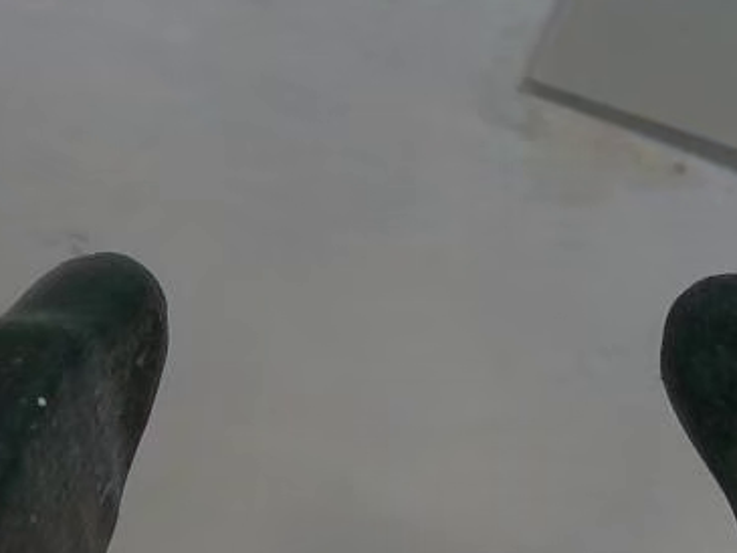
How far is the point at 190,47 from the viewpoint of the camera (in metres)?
0.387

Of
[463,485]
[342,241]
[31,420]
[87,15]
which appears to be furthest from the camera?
[463,485]

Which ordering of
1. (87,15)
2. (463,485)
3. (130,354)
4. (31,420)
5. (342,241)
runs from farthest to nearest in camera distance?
(463,485) > (342,241) > (87,15) > (130,354) > (31,420)

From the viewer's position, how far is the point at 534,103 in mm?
397

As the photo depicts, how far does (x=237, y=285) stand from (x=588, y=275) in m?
0.188

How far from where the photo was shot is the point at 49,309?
8.0 centimetres

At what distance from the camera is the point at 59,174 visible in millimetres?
416

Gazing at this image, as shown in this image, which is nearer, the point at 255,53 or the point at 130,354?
the point at 130,354

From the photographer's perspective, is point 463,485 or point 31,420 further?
point 463,485

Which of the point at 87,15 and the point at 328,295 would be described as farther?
the point at 328,295

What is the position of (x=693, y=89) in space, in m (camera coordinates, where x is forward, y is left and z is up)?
(0.393, -0.157, 0.090)

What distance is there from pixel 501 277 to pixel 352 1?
163 mm

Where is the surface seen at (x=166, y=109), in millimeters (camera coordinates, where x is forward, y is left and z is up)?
(401, 100, 82)

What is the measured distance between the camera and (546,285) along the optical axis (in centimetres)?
44.2

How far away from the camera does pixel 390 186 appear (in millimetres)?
417

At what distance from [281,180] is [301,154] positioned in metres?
0.018

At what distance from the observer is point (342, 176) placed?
41.5cm

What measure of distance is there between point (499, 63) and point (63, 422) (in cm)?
35.0

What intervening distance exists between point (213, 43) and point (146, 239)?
0.364 ft

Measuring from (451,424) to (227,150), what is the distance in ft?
0.671

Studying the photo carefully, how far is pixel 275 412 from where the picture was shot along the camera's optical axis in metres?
0.479

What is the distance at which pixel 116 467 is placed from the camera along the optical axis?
87 millimetres

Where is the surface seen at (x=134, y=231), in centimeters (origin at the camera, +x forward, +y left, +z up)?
(43.0, 12.3, 2.4)
